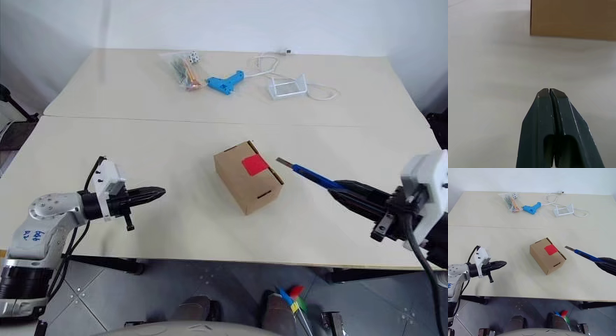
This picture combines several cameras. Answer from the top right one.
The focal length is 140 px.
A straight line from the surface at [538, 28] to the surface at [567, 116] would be 177 millimetres long.
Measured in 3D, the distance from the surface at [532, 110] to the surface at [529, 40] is 166 millimetres.
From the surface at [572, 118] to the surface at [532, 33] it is 183 millimetres.
